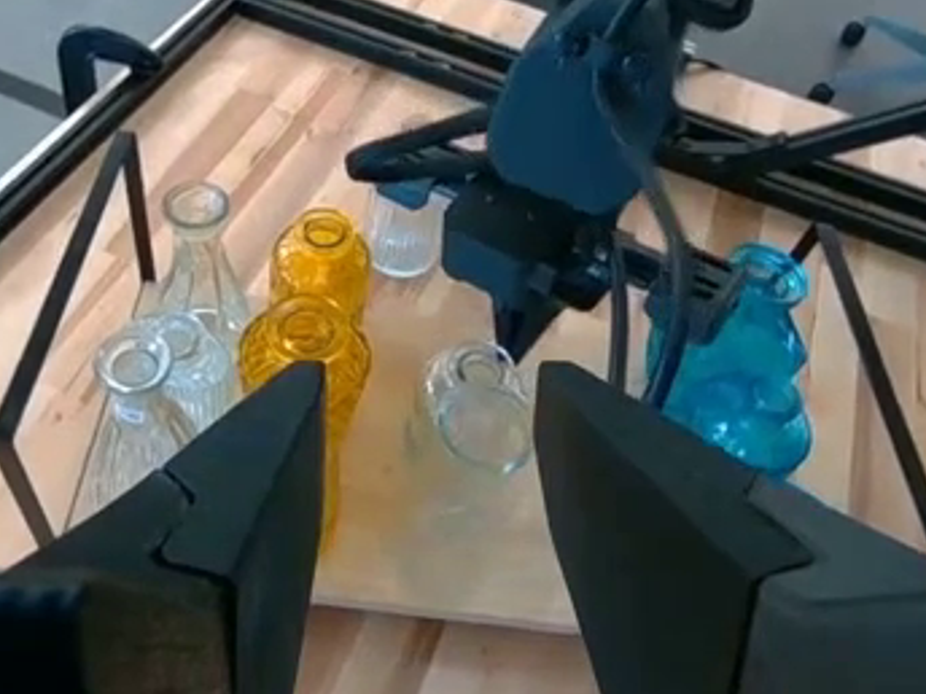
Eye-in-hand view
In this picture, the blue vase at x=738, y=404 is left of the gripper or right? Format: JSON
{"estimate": "right"}
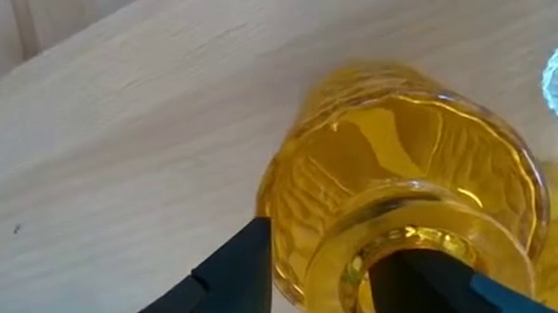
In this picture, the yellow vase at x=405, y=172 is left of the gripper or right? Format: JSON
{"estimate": "right"}
